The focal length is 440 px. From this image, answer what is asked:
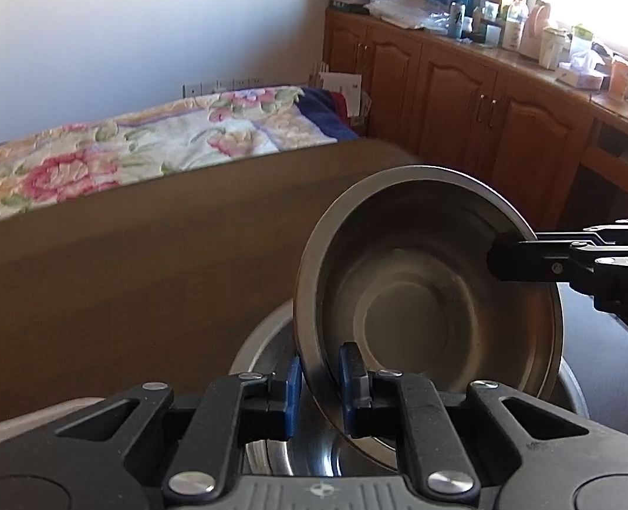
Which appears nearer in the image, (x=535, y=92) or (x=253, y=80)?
(x=535, y=92)

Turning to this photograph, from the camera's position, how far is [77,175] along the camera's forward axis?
957mm

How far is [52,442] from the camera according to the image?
0.211 feet

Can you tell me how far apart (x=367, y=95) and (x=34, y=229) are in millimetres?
1867

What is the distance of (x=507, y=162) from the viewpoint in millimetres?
1366

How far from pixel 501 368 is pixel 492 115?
139.5 cm

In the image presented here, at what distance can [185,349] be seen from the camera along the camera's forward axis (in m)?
0.266

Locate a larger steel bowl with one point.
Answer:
[262,343]

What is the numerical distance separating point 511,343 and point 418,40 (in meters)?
1.689

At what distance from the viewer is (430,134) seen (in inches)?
66.27

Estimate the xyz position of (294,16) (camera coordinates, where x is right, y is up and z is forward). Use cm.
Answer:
(-10.5, 123.3, 202.1)

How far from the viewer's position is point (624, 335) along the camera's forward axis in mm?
295

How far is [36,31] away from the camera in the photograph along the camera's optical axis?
1.448 metres

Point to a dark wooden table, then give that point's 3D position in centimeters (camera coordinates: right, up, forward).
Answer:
(85, 281), at (-17.6, -2.1, 30.3)

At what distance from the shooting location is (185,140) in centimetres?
113.9

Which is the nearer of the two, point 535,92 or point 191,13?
point 535,92

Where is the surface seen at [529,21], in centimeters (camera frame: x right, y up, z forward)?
(79.6, 87.1, 131.0)

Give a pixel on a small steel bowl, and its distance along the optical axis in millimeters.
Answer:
[429,293], 203 millimeters

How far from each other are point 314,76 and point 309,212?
6.236ft

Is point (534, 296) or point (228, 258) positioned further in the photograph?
point (228, 258)
